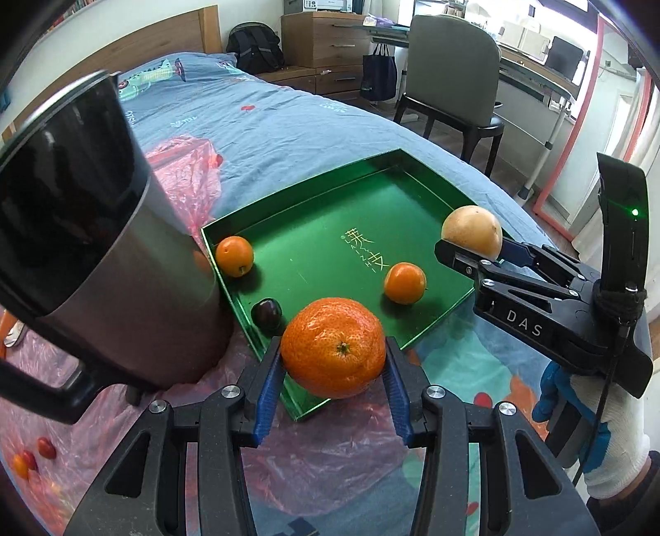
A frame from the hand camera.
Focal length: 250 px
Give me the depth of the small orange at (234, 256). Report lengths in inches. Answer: 9.0 inches
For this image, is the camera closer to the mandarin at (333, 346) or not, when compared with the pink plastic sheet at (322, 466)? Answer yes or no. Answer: yes
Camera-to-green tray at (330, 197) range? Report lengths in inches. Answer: 12.3 inches
